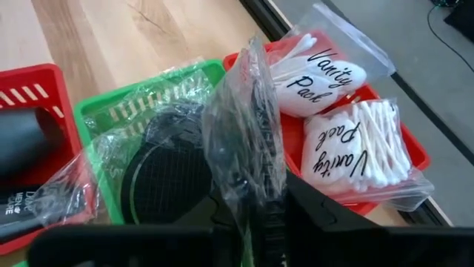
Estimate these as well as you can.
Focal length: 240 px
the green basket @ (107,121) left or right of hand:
Left
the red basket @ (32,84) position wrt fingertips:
Left: 6.1 inches / up: 1.2 inches / forward: 2.9 inches
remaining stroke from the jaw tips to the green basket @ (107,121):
2.4 inches
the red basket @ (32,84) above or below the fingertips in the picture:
Above
